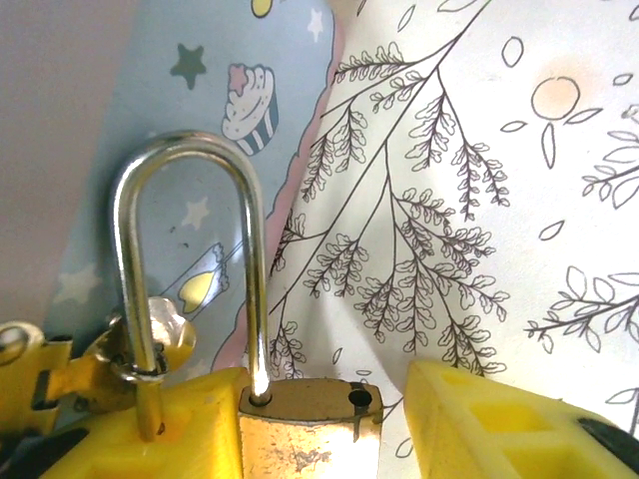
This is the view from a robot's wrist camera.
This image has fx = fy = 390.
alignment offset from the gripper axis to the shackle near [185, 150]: 2 cm left; 6 cm up
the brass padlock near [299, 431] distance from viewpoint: 8 cm
